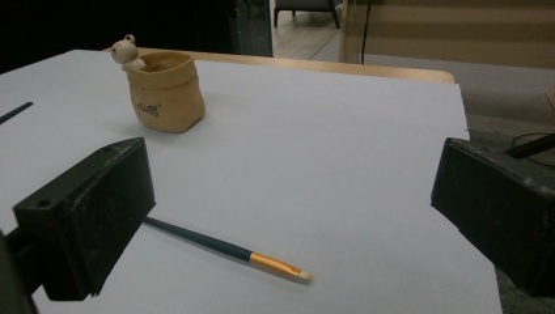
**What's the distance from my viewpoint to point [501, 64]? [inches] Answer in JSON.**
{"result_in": 52.6}

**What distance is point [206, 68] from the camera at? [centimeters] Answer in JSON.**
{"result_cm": 51.2}

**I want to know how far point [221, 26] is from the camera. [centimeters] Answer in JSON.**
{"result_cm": 158.1}

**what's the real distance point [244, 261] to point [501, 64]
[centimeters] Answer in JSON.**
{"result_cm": 165.5}

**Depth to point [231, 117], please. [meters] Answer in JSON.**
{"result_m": 0.362}

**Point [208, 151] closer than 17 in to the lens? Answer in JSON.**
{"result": true}

